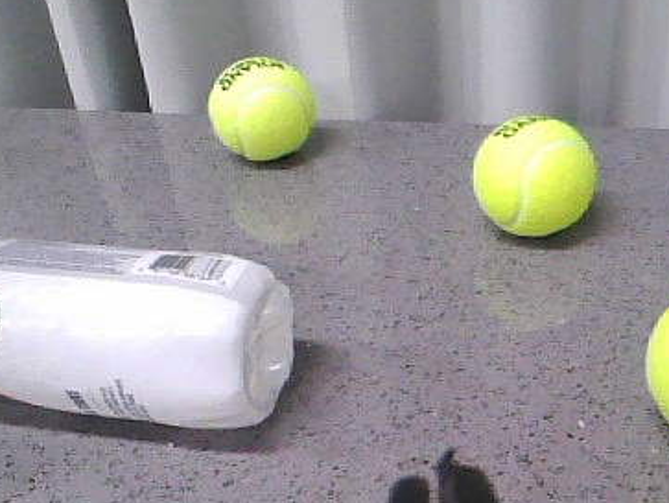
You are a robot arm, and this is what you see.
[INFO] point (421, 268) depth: 49.4 centimetres
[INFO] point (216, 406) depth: 36.4 centimetres
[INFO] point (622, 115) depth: 65.9 centimetres
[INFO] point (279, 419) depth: 40.1 centimetres
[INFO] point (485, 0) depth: 62.7 centimetres
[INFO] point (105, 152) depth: 66.5 centimetres
